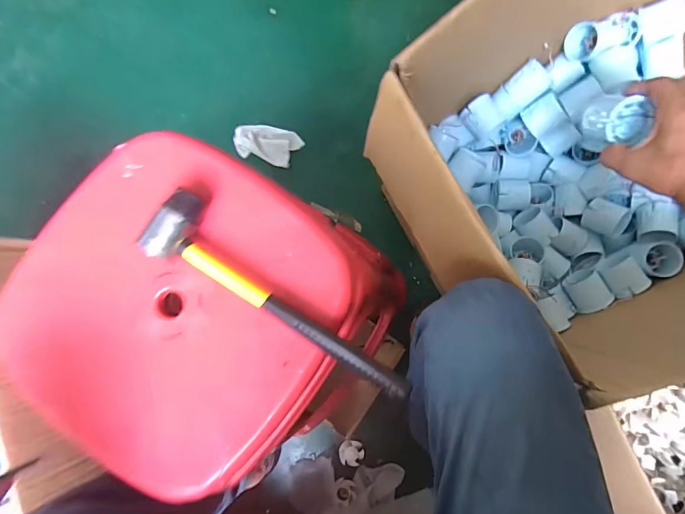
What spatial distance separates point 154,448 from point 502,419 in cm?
27.7

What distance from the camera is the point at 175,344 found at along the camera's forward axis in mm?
342

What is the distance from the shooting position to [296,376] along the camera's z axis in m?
0.333

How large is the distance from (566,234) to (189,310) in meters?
0.618

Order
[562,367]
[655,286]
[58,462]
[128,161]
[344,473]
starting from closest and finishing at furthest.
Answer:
[562,367] → [128,161] → [58,462] → [655,286] → [344,473]

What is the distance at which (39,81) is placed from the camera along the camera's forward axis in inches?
33.11

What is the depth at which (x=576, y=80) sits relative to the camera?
2.045ft

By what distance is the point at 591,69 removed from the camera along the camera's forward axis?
60.2 cm

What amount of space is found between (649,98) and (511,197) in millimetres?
284

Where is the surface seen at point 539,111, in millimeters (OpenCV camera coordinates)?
(299, -222, 605)

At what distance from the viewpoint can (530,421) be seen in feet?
0.956

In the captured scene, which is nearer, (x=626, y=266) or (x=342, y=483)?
(x=626, y=266)

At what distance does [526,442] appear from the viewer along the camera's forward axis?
28.8 centimetres

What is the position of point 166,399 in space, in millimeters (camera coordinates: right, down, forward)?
(-147, 119, 336)

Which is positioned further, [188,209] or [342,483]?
[342,483]

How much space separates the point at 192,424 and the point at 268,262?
5.82 inches

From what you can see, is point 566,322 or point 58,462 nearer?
point 58,462

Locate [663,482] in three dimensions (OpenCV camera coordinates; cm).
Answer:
(45.3, 31.9, 55.9)

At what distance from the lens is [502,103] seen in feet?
2.088

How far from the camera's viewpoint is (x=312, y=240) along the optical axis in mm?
348

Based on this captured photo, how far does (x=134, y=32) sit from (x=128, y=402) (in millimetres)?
870

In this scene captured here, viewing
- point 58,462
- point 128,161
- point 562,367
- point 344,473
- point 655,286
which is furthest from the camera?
point 344,473

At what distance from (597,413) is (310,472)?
48.6 centimetres
